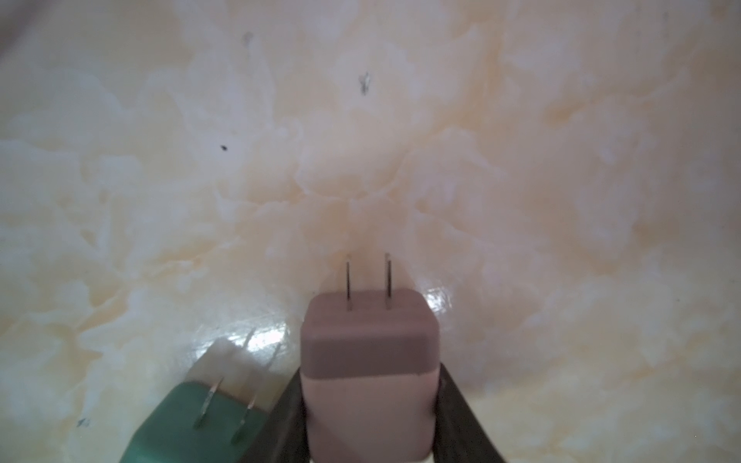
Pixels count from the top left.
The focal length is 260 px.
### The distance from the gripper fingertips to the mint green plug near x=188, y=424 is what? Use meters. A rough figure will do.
0.06m

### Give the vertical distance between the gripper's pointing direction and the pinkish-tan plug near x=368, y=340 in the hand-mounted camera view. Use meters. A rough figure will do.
0.03m up

